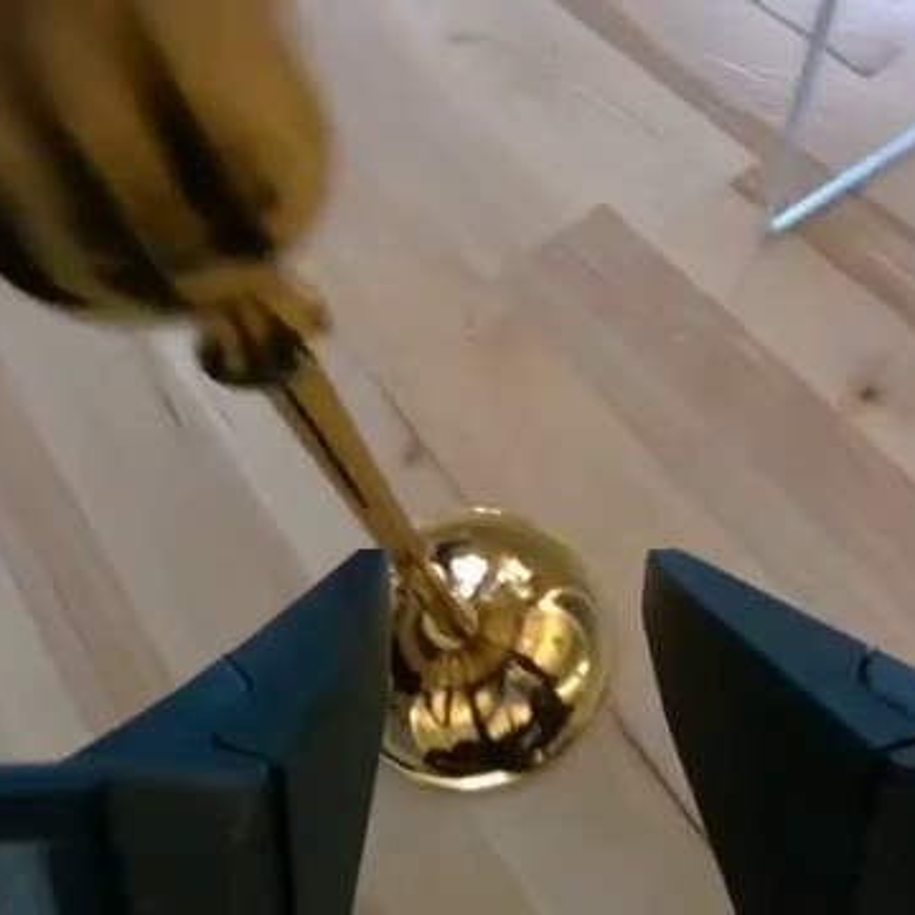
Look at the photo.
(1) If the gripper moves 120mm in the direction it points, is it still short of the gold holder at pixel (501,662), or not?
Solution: No
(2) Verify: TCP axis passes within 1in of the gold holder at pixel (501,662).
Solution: No
